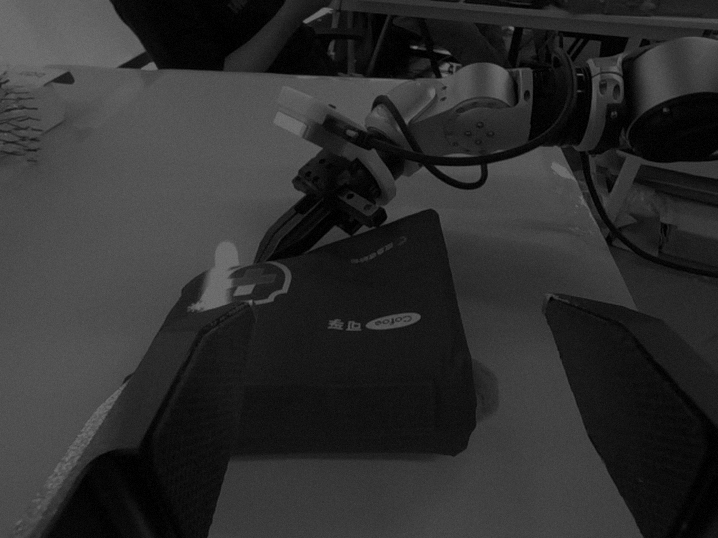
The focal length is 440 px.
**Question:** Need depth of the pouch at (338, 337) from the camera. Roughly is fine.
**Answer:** 22 cm

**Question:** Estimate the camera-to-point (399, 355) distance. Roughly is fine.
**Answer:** 21 cm

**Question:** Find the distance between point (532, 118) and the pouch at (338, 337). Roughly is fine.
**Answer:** 22 cm

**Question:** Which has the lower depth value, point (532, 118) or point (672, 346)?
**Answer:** point (672, 346)

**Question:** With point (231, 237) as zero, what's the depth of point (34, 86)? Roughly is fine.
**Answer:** 13 cm

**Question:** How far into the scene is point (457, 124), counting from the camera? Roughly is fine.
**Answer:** 32 cm

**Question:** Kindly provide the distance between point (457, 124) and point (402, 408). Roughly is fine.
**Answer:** 21 cm

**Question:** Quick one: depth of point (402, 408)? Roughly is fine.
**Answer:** 20 cm

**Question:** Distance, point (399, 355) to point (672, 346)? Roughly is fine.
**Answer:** 15 cm

